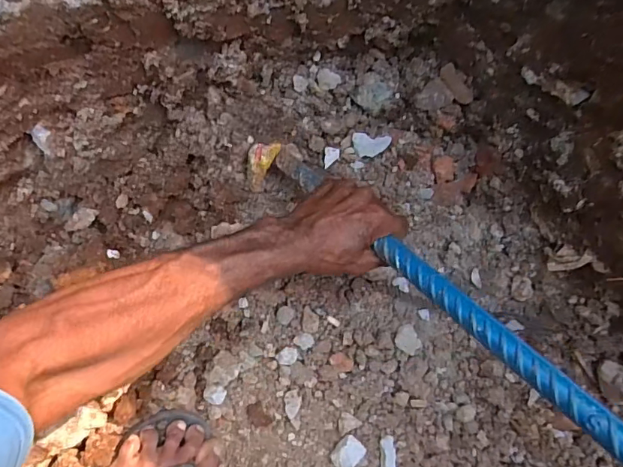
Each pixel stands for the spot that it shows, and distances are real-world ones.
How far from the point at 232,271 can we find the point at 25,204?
0.325 m

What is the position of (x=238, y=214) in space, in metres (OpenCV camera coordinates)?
(-0.089, -0.023, 0.578)

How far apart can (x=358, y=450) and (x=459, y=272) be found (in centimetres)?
24.1

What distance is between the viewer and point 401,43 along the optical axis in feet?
1.726

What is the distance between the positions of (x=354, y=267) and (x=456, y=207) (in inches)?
7.73

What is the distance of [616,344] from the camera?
0.515 metres

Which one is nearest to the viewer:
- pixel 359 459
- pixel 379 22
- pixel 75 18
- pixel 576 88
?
pixel 75 18

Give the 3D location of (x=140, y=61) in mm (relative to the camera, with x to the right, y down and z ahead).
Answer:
(-164, -165, 455)

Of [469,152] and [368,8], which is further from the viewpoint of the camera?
[469,152]

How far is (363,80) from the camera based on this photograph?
1.860 feet

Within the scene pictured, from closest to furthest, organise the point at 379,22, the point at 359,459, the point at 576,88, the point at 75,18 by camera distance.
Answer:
the point at 75,18 → the point at 576,88 → the point at 379,22 → the point at 359,459

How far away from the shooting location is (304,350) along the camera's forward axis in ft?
1.907

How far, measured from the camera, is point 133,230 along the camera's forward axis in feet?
1.887

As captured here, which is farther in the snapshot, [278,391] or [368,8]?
[278,391]

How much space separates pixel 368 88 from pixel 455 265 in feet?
0.778

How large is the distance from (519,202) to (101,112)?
468 millimetres

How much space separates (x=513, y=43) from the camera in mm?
481

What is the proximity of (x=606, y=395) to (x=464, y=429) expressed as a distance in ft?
0.513

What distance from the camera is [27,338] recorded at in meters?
0.276

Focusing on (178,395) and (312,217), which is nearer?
(312,217)

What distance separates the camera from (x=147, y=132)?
559 millimetres

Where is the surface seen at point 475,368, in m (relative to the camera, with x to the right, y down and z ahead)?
(0.194, 0.159, 0.559)

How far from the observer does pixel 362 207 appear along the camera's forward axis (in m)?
0.432
